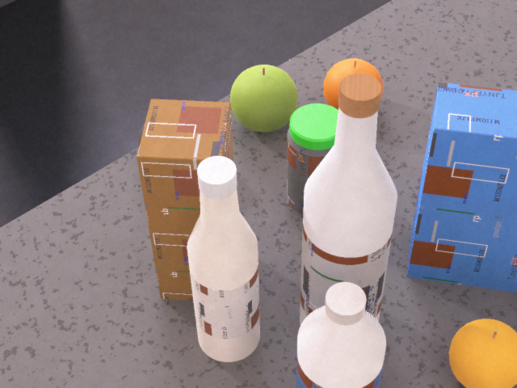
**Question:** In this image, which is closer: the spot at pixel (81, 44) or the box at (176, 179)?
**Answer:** It looks like the box at (176, 179) is nearer.

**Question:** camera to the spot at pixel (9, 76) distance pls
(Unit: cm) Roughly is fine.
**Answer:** Maybe 245 centimeters.

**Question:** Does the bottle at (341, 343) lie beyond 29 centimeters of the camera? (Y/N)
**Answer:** Y

